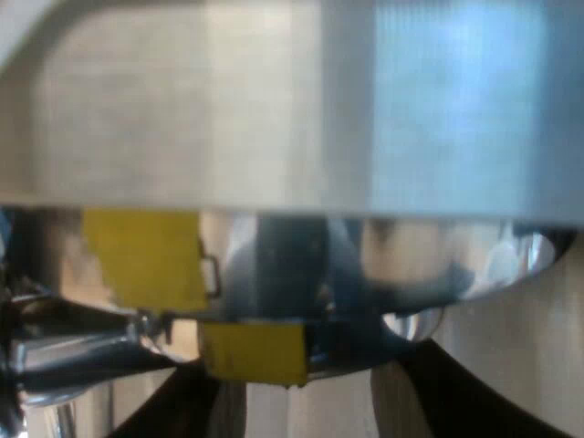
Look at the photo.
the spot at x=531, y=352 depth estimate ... 6.7 inches
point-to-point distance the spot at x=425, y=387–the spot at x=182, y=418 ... 1.3 inches
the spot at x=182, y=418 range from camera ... 2.9 inches
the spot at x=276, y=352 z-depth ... 2.9 inches
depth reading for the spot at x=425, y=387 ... 3.0 inches
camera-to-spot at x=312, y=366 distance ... 3.0 inches
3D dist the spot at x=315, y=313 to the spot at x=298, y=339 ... 0.3 inches
